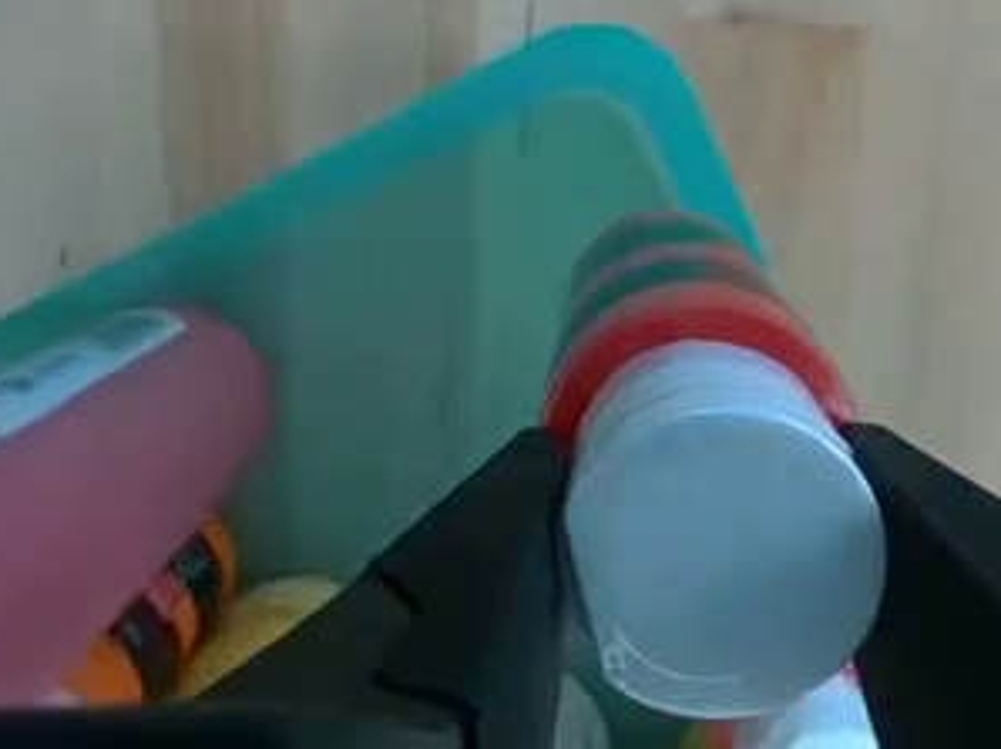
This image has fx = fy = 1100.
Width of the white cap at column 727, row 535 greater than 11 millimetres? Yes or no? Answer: Yes.
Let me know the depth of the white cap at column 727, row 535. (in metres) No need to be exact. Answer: Approx. 0.09 metres.
